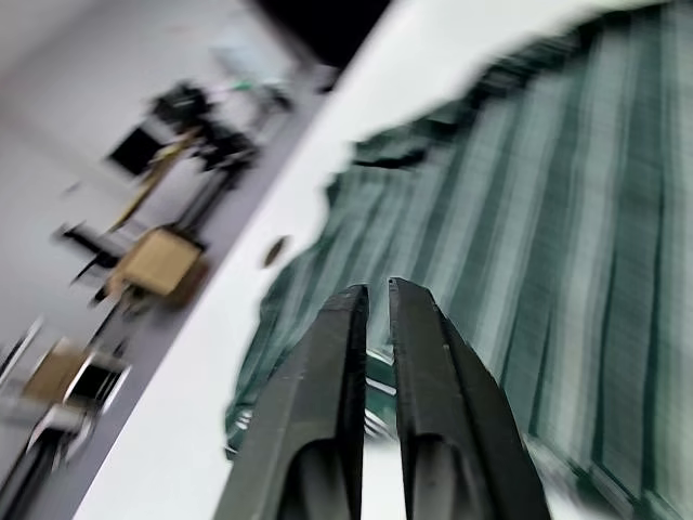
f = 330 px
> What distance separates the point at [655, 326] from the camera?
about 5.5 inches
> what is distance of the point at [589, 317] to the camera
about 6.1 inches
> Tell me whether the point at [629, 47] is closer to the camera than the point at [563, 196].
no
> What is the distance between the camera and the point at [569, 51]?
about 10.8 inches
